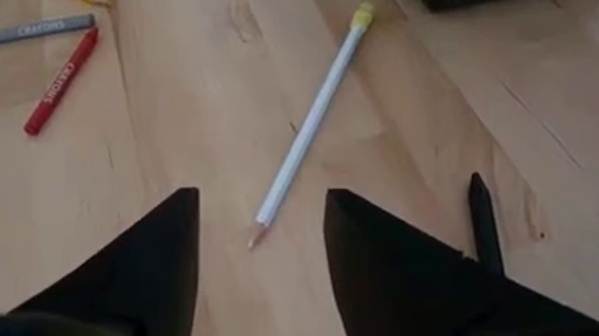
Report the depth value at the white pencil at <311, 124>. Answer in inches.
12in
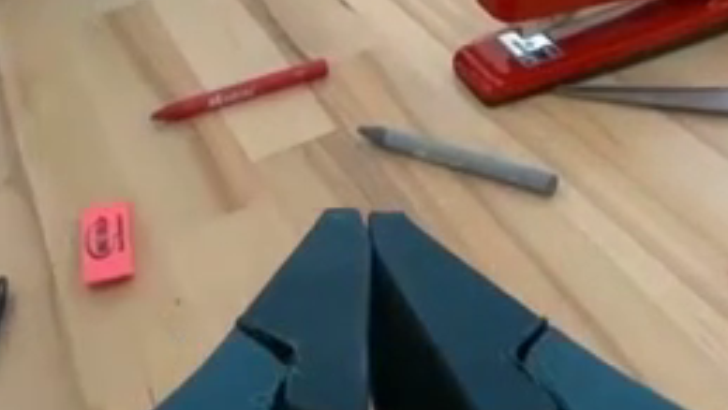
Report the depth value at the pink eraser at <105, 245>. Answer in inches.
14in
